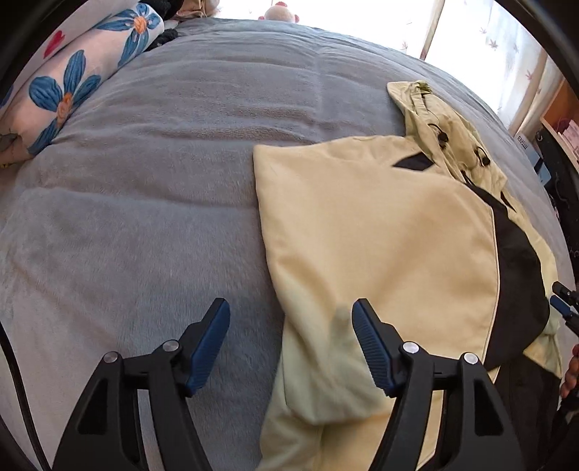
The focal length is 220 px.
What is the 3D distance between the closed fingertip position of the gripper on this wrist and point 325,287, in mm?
24

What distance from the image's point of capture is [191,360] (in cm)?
6.7

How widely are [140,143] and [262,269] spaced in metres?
0.198

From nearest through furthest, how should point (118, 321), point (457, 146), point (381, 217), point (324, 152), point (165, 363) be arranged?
1. point (165, 363)
2. point (118, 321)
3. point (381, 217)
4. point (324, 152)
5. point (457, 146)

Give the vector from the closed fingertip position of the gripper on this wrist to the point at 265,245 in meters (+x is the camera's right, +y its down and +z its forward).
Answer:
(-0.015, -0.035, 0.015)

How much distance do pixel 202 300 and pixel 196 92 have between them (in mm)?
287

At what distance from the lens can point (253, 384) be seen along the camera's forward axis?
110 millimetres

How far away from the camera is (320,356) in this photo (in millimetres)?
110

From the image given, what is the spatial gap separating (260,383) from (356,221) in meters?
0.129

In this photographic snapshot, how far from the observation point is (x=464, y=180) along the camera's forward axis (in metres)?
0.229

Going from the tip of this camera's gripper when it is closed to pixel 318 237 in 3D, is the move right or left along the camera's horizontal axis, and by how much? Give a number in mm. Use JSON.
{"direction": "right", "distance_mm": 20}

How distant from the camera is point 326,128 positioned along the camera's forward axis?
0.774 feet

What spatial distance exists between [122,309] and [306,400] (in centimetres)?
12.7

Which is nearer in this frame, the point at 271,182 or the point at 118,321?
the point at 118,321

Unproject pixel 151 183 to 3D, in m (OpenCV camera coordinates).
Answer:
(-0.122, -0.056, 0.166)

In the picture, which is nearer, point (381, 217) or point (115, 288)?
point (115, 288)

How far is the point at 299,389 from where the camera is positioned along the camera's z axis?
0.103m

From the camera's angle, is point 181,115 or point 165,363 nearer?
point 165,363

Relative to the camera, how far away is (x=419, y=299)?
140 mm

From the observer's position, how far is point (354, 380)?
103 millimetres

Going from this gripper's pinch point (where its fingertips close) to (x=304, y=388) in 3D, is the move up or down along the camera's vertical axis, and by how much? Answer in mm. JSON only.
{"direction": "down", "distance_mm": 42}

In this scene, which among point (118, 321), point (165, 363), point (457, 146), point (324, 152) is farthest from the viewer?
point (457, 146)

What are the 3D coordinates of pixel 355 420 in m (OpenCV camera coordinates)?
(0.038, 0.098, 0.093)

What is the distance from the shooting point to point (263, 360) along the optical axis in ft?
0.388

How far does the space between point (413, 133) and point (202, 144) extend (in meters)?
0.258

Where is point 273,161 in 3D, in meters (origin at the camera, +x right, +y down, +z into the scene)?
(-0.013, -0.073, 0.183)
